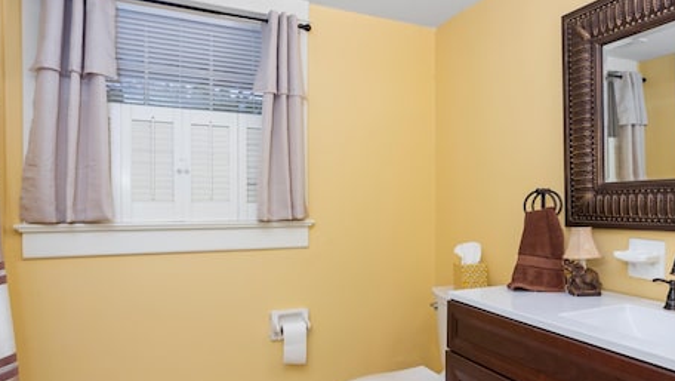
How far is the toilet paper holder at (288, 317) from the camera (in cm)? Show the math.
Edge pixels: (270, 324), (310, 324)
Physical size ≈ 19.9 cm
Size in the image = 310 - 270 = 40 px
Focal length ≈ 460 px
Distance from the camera = focal length * physical size / size in the image = 460 * 19.9 / 40 = 228.8 cm
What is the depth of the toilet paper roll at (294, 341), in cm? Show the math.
Edge pixels: (294, 317), (294, 365)
Physical size ≈ 23.3 cm
Size in the image = 365 - 317 = 48 px
Distance from the camera = focal length * physical size / size in the image = 460 * 23.3 / 48 = 223.3 cm
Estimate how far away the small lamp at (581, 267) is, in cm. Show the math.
Edge pixels: (580, 227), (584, 296)
Physical size ≈ 25.3 cm
Size in the image = sqrt((584 - 580)^2 + (296 - 227)^2) = 69 px
Distance from the camera = focal length * physical size / size in the image = 460 * 25.3 / 69 = 168.7 cm
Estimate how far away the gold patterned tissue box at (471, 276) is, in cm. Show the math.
Edge pixels: (453, 275), (488, 275)
Physical size ≈ 16.3 cm
Size in the image = 488 - 453 = 35 px
Distance from the camera = focal length * physical size / size in the image = 460 * 16.3 / 35 = 214.2 cm
